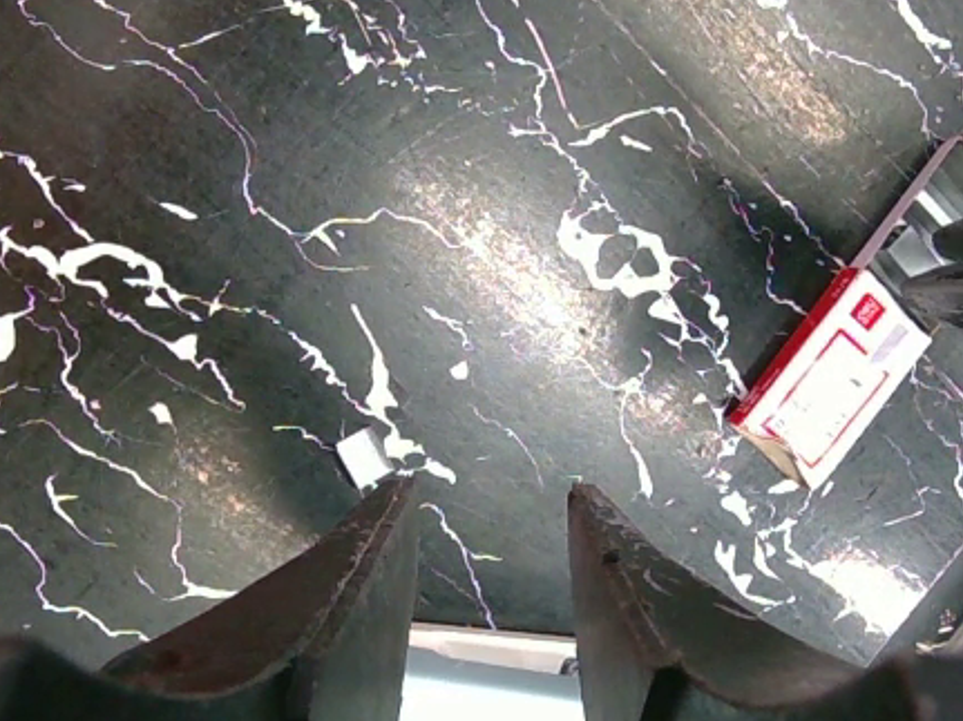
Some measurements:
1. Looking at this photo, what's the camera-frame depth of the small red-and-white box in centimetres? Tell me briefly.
29.3cm, roughly.
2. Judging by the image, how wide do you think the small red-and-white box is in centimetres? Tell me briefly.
Best guess: 4.0cm.
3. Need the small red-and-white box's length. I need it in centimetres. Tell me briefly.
Probably 6.8cm.
